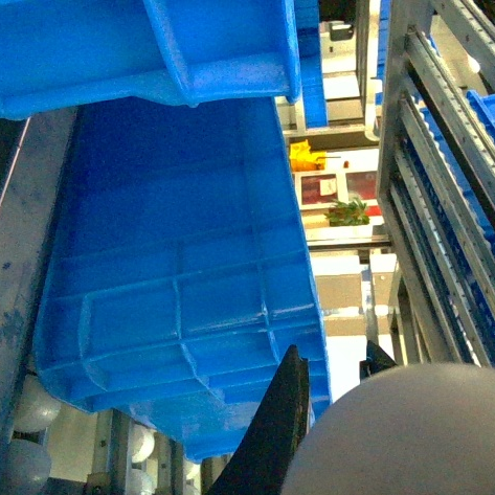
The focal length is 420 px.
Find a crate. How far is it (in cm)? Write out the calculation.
Location: (180, 293)
Edge pixels: (45, 288), (309, 267)
Size in the image = sqrt((309 - 45)**2 + (288 - 267)**2) = 265 px
Physical size ~ 16.0 cm
Distance from the camera = focal length * physical size / size in the image = 420 * 16.0 / 265 = 25.4 cm
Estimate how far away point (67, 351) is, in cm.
23.8
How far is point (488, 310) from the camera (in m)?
0.891
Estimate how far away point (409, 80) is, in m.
1.068
